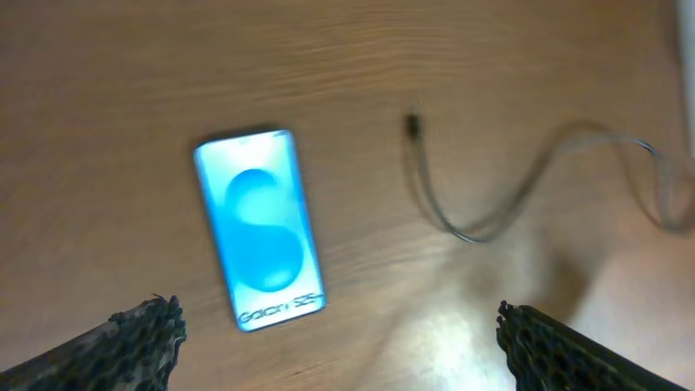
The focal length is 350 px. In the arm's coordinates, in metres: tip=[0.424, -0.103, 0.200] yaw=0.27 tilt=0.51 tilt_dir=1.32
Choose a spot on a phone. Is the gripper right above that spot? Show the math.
Phone: pixel (247, 166)
Spot straight below the gripper: (280, 232)
Offset right in the picture ~ -0.026 m
Offset up in the picture ~ 0.053 m
Picture right, in the arm's axes = (cos(yaw), sin(yaw)) = (cos(0.27), sin(0.27)) = (0.964, 0.267)
Picture up, in the arm's axes = (-sin(yaw), cos(yaw)) = (-0.267, 0.964)
Move = offset right * picture right + offset up * picture up = -0.026 * (0.964, 0.267) + 0.053 * (-0.267, 0.964) = (-0.039, 0.044) m
Goal = tip + move = (0.424, -0.103) + (-0.039, 0.044) = (0.385, -0.059) m
Length of the move = sqrt((-0.039)**2 + 0.044**2) = 0.059 m
Lined up (within 0.02 m)? 0.059 >= 0.02, so no
